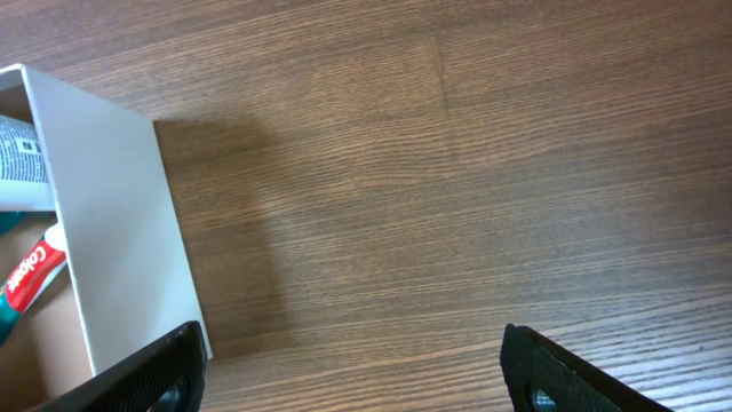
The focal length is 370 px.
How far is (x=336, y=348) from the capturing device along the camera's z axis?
0.868 ft

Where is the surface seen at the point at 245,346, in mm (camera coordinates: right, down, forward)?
(-85, 103, 270)

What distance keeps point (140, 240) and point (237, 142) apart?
0.10 m

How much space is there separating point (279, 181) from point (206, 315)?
0.11 m

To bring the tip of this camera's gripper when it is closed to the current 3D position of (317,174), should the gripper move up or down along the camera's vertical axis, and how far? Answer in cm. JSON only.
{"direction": "up", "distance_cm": 5.7}

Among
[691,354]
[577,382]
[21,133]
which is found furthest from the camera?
[691,354]

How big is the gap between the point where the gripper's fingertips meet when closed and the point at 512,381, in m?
0.04

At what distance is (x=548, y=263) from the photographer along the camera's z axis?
0.841ft

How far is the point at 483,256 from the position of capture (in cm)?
26.0

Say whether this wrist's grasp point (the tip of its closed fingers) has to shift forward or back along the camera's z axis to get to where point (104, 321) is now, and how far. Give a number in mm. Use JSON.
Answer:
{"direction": "forward", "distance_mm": 88}

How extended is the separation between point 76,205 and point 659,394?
0.37 m

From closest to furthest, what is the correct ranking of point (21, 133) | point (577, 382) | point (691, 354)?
1. point (577, 382)
2. point (21, 133)
3. point (691, 354)

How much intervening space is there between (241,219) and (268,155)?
0.168 ft

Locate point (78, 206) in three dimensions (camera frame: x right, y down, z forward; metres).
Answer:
(-0.146, 0.001, 0.188)

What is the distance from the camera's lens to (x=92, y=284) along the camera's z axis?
0.601 ft

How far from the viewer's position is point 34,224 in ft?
0.94

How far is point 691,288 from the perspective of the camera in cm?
24.8

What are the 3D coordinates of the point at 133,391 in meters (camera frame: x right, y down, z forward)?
(-0.040, 0.033, 0.064)

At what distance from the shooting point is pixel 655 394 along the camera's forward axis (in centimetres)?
24.7

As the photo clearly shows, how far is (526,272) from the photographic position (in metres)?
0.26

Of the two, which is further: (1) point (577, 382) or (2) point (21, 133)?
(2) point (21, 133)

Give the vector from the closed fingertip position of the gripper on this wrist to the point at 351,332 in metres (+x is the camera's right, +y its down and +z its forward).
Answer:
(-0.007, 0.056, 0.170)

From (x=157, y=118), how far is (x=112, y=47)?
0.231 ft

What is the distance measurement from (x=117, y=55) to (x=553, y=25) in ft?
1.09

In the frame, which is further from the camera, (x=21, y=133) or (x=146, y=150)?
(x=146, y=150)

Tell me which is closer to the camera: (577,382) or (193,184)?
(577,382)

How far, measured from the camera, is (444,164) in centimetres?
26.5
